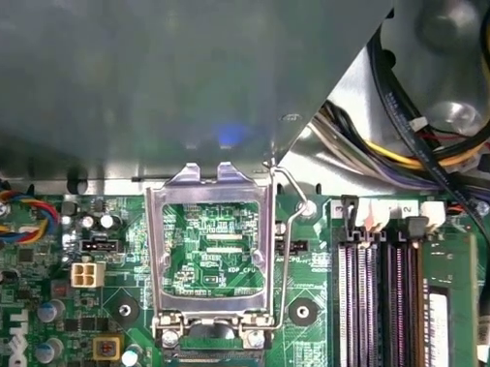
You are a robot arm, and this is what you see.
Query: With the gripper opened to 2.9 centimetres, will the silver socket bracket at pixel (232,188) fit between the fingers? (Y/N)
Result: N
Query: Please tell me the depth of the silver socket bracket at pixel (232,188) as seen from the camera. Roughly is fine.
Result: 0.14 metres
